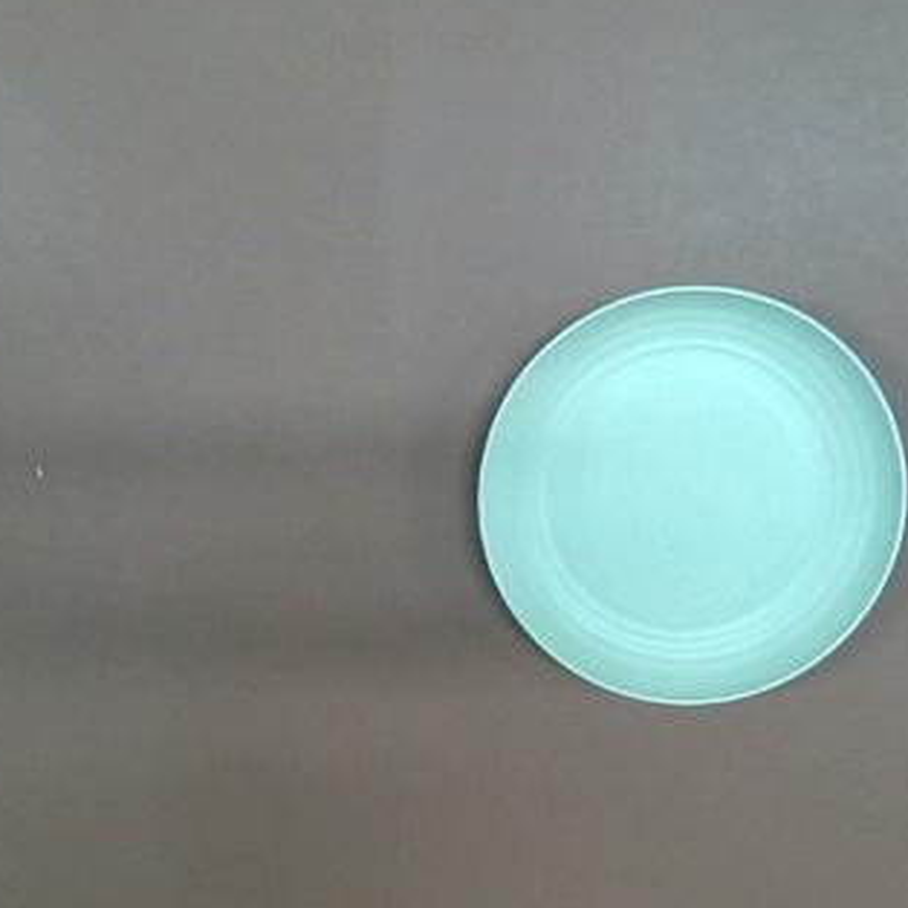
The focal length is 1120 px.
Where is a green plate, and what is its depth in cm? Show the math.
Position in the image: (695, 490)
Endpoints: (481, 495), (906, 495)
Apparent span = 906 - 481 = 425 px
Real span: about 22.4 cm
Distance from the camera = focal length * real span / apparent span = 1120 * 22.4 / 425 = 59.0 cm
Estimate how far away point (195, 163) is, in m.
0.589
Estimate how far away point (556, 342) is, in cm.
57.8
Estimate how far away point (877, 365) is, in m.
0.587
